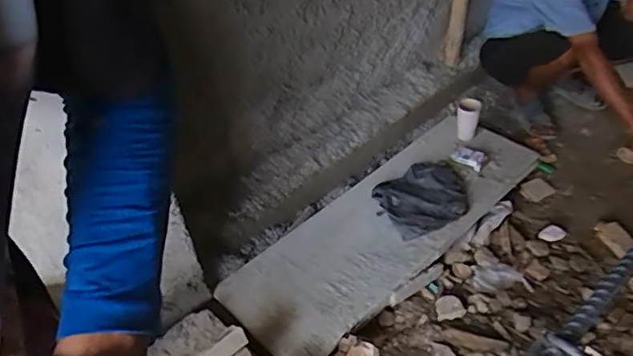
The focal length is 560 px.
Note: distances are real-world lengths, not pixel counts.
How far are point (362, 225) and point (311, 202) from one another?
19.9 cm

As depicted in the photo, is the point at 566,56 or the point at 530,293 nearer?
the point at 530,293

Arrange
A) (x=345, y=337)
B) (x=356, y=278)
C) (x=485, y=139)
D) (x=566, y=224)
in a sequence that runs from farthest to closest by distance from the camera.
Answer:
(x=485, y=139) > (x=566, y=224) > (x=356, y=278) > (x=345, y=337)

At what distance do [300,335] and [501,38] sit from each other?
46.37 inches

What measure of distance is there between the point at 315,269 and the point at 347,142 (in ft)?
1.45

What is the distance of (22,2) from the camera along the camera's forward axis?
255 mm

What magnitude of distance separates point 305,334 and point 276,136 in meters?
0.58

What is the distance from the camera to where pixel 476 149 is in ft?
5.59

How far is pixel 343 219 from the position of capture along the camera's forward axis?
5.222 ft

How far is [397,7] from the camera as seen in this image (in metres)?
1.70

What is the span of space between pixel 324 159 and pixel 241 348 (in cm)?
65.2

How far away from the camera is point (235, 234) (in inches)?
60.68

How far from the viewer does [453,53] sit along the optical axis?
1.95m

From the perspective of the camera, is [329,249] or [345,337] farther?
[329,249]

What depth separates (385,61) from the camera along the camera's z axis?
1784mm

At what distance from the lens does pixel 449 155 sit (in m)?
1.75

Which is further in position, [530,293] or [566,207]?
[566,207]

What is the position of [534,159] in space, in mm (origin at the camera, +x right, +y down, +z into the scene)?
(673, -56, 1720)

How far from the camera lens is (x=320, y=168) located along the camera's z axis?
1.65 metres

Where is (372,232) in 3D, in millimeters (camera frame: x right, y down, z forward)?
(155, 151, 1533)

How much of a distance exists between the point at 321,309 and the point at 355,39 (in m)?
0.80

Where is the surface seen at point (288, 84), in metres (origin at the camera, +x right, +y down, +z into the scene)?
(-0.079, -0.258, 1.540)

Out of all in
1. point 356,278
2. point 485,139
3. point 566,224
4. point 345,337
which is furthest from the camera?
point 485,139
